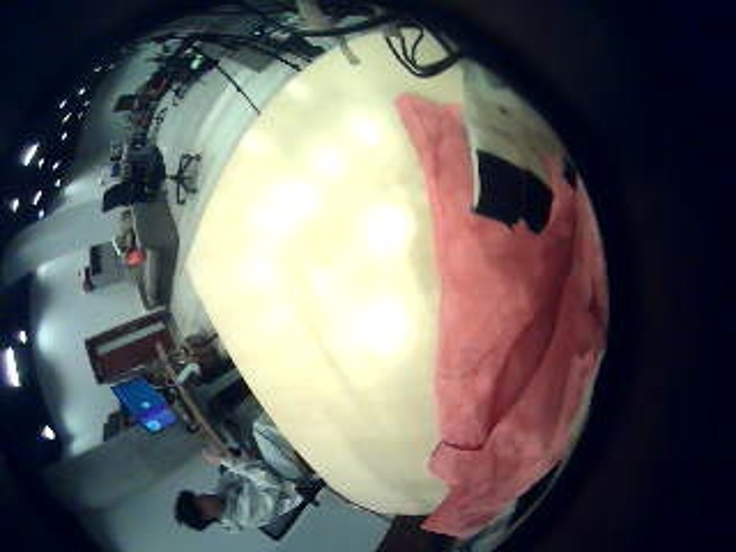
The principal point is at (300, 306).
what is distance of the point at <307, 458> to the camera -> 29.0 centimeters
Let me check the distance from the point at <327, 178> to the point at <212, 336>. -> 147.2 centimeters
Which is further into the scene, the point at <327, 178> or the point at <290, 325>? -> The point at <290, 325>
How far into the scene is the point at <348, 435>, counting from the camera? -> 19.3 centimeters
